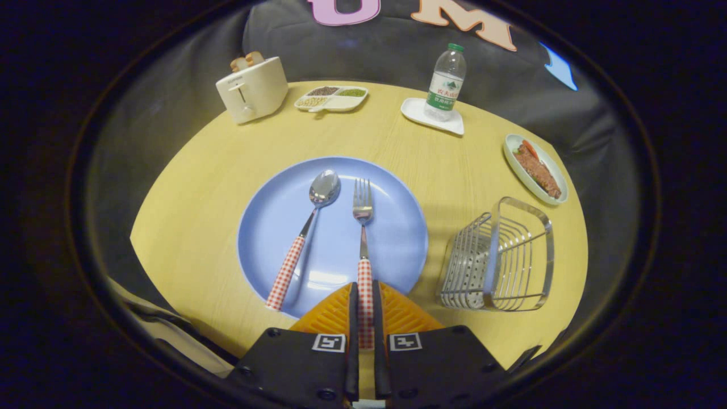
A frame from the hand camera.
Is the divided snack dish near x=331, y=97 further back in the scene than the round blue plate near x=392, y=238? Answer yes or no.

yes

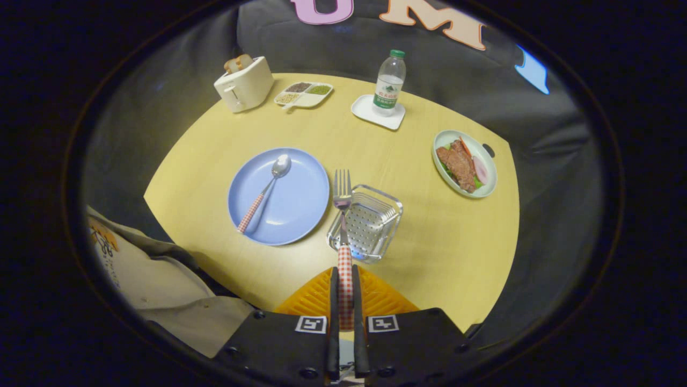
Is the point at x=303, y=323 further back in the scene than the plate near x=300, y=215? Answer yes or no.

no

